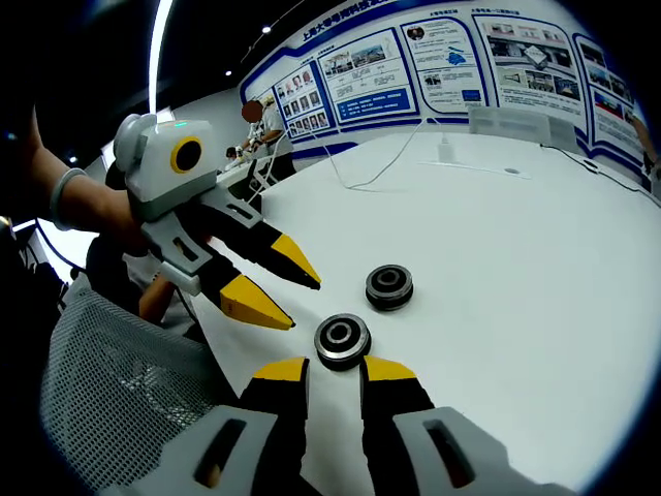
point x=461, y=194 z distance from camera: 12 inches
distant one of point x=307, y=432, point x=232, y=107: Point x=232, y=107
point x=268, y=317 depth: 5 inches
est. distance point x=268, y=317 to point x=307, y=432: 3 inches
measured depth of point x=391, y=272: 7 inches
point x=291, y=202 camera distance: 20 inches
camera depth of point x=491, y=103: 47 inches
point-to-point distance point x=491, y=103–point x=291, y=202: 81 inches
